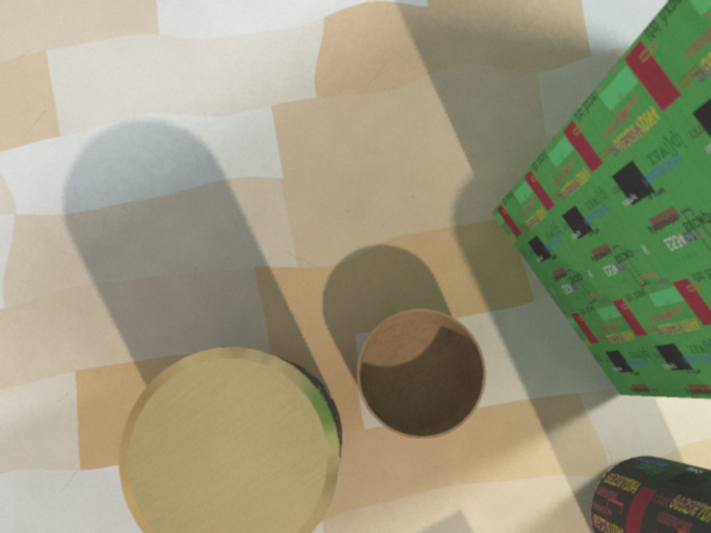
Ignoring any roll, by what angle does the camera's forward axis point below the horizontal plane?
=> 82°.
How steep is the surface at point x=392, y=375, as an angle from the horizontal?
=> 0°.
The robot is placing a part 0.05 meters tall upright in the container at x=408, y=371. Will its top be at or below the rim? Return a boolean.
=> False
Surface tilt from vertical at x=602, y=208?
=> 0°.
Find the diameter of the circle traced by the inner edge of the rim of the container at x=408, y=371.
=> 0.05 meters.
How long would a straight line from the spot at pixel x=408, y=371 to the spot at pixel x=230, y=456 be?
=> 0.13 meters.
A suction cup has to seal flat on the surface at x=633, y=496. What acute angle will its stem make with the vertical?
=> 90°.
